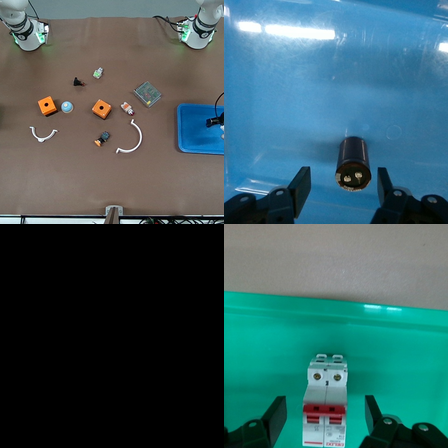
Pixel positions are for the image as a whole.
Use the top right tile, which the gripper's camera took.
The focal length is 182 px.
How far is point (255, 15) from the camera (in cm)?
15.0
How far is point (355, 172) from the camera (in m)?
0.148
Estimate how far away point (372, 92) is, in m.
0.173
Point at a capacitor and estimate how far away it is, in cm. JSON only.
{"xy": [353, 163], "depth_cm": 14.7}
